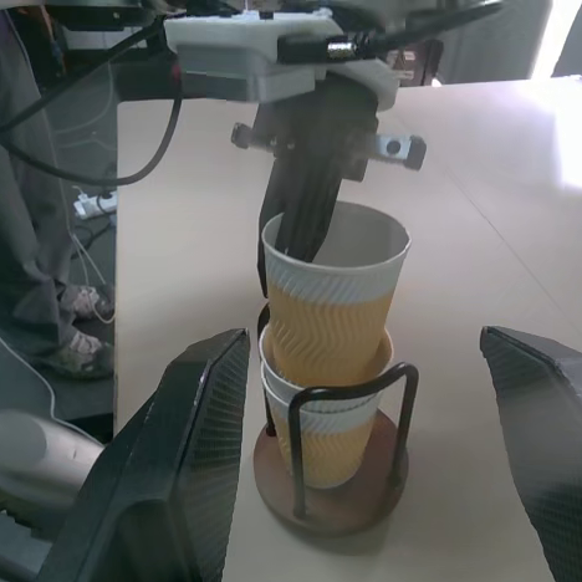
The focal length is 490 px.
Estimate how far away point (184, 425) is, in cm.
6.7
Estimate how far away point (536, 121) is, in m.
0.736
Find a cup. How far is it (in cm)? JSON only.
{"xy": [330, 301], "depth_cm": 21.3}
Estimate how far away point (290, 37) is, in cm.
15.8
